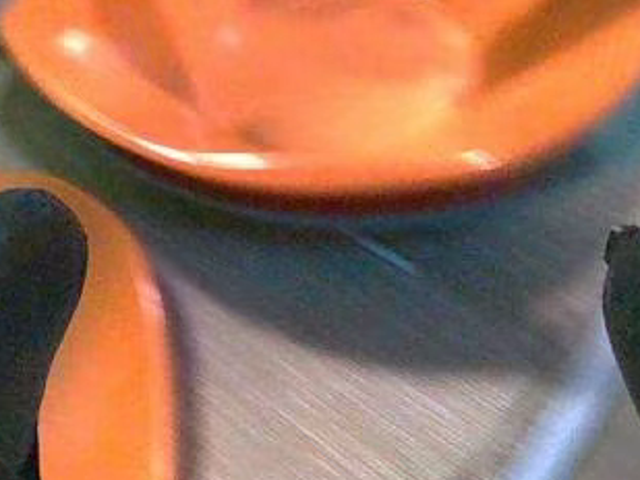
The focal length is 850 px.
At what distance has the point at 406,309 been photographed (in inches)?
9.42

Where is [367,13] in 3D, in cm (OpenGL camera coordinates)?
(1.7, 8.0, -29.6)

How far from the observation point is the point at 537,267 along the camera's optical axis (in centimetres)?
24.4

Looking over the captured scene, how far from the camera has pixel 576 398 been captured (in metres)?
0.222

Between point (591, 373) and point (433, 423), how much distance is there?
43mm

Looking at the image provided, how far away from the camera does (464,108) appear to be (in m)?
0.264

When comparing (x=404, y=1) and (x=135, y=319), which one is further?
(x=404, y=1)

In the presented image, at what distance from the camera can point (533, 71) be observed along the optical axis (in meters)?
0.253

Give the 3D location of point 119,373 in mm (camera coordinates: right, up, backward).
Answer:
(-53, -35, -222)

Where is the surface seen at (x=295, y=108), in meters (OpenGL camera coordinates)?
(-0.008, 0.042, -0.272)

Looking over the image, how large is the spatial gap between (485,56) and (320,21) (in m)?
0.060

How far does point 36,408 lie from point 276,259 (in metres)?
0.165

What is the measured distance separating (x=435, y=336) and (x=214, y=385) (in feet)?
0.201

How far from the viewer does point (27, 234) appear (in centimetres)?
8.4

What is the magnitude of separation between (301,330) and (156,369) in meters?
0.042

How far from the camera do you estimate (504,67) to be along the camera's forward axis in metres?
0.268

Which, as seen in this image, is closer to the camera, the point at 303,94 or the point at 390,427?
the point at 390,427

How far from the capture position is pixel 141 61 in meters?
0.256

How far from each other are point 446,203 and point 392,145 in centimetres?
5.0

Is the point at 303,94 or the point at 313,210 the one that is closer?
the point at 313,210

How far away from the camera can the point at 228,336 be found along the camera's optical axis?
0.782 ft
